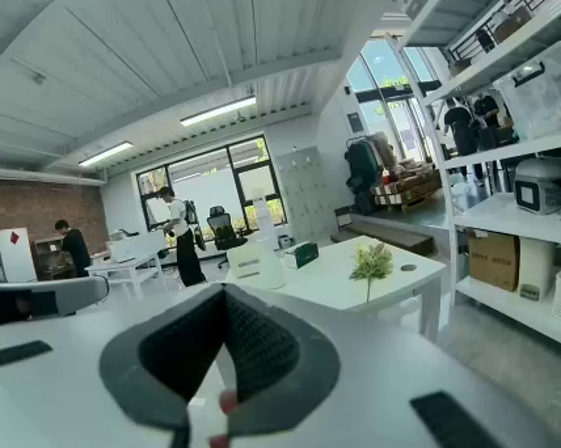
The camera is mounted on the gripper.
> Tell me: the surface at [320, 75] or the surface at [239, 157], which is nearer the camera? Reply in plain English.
Between the surface at [320, 75] and the surface at [239, 157], the one more in the foreground is the surface at [320, 75].
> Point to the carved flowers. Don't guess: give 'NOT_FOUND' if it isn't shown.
NOT_FOUND
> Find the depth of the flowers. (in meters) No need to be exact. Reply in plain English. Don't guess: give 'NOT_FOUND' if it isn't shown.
The flowers is at a depth of 0.7 meters.
